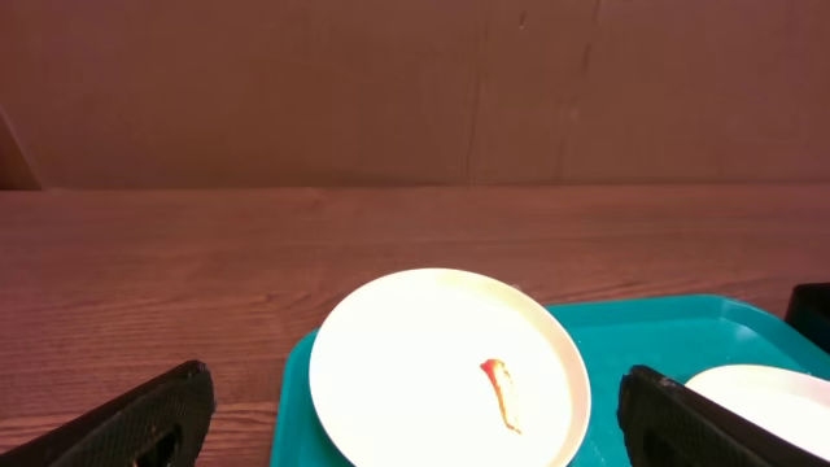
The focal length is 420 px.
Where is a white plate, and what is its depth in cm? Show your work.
Position in the image: (405, 400)
Edges: (310, 367), (584, 367)
Apparent size = 584 - 310 = 274 px
Actual size ≈ 18.2 cm
Distance = focal length * actual size / apparent size = 420 * 18.2 / 274 = 27.9 cm
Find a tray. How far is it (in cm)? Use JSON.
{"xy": [693, 332], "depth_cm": 36.2}
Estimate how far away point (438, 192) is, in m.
0.600
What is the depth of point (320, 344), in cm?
28.5
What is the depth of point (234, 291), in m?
0.392
